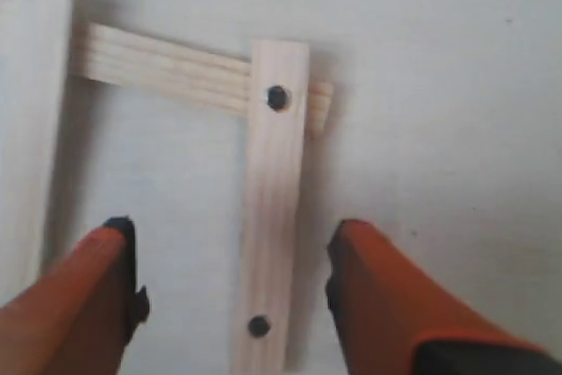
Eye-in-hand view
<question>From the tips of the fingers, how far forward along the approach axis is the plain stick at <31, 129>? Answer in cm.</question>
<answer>5.5 cm.</answer>
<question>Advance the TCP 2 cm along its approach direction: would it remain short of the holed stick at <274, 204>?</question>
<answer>Yes.</answer>
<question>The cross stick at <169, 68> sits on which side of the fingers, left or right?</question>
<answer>Left.</answer>
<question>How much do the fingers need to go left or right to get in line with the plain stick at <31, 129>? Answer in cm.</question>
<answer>6.5 cm left.</answer>
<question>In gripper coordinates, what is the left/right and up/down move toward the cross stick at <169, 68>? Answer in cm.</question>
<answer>2.2 cm left, 2.7 cm up.</answer>
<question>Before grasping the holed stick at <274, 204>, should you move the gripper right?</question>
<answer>Yes.</answer>
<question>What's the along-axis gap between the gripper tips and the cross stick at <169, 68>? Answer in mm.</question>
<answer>65 mm.</answer>
